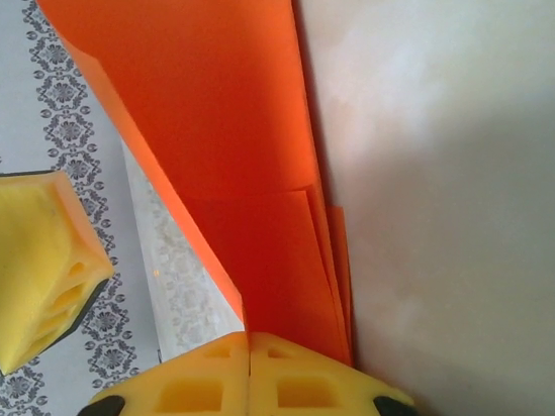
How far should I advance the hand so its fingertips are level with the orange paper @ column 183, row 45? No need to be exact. ~23 mm.
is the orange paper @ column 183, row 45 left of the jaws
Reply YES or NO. YES.
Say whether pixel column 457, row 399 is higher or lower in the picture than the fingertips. Lower.
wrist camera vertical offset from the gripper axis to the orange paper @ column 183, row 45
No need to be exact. Up 66 mm.
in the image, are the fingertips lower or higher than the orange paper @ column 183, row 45 Lower.
